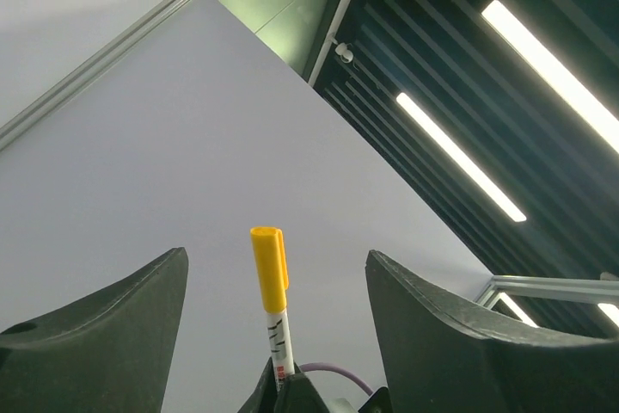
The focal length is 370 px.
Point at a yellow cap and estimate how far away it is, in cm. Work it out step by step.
Position in the image: (267, 241)
Edge pixels: (258, 271), (285, 266)
Apparent size = sqrt((285 - 258)**2 + (271 - 266)**2) = 27 px
Physical size ~ 1.2 cm
Distance from the camera = focal length * physical size / apparent size = 370 * 1.2 / 27 = 16.4 cm
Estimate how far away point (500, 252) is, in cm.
295.0
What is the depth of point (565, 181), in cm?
211.0
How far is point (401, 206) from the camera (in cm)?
89.9
